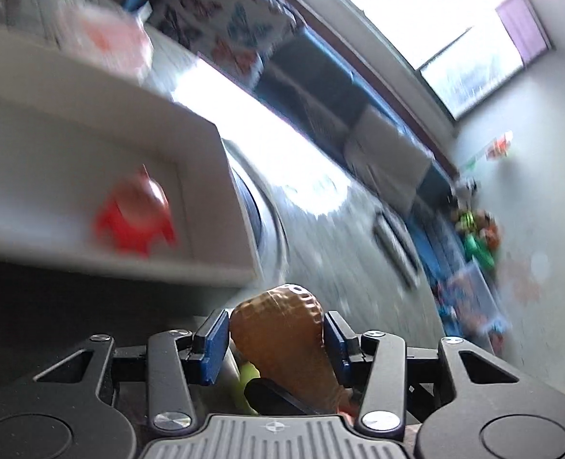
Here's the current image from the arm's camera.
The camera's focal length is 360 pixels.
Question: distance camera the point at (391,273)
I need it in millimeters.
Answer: About 653 mm.

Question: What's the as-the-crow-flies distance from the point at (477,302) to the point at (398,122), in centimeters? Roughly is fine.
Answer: About 119 cm.

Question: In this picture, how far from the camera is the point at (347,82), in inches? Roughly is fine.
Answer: About 76 in.

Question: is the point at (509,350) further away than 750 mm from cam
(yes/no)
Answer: Yes.

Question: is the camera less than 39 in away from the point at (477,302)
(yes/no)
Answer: No.

